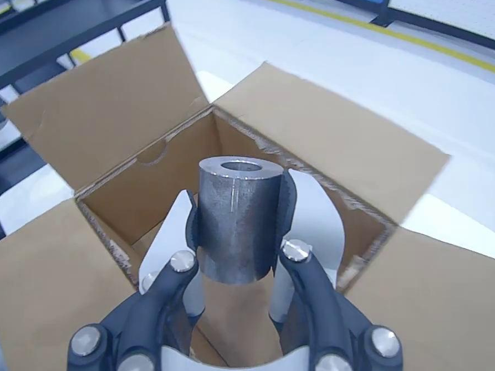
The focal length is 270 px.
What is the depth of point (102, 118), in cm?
32.1
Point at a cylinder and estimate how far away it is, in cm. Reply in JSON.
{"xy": [239, 189], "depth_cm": 10.4}
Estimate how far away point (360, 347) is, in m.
0.065
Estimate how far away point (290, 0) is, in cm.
230.5
